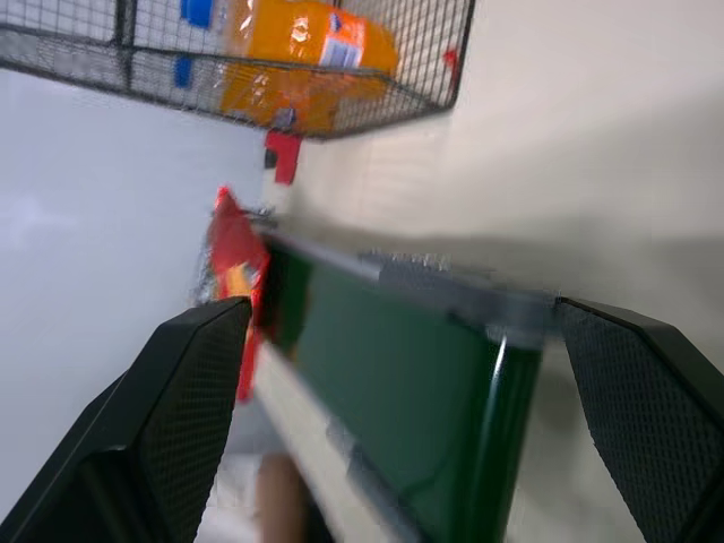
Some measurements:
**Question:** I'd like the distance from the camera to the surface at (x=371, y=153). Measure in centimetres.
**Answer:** About 38.5 centimetres.

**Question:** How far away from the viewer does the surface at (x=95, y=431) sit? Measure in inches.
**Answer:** I'd say 2.2 inches.

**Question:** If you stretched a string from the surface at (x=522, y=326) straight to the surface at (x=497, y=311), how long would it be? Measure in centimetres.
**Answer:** Best guess: 0.9 centimetres.

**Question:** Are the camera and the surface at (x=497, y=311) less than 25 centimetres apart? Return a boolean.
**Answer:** True

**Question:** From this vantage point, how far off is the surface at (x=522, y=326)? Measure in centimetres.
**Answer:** 10.9 centimetres from the camera.

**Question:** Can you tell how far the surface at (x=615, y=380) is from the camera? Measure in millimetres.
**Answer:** Maybe 79 millimetres.

